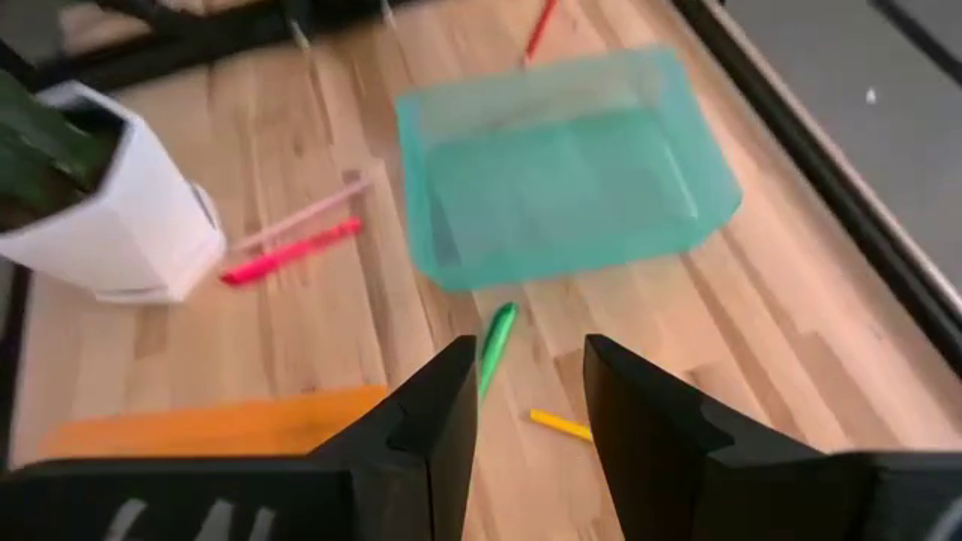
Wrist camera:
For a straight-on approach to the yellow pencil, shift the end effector 0.029 m to the right and 0.181 m down.
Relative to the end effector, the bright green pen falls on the left.
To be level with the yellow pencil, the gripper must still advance 0.215 m.
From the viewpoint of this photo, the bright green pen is 0.393 m away.
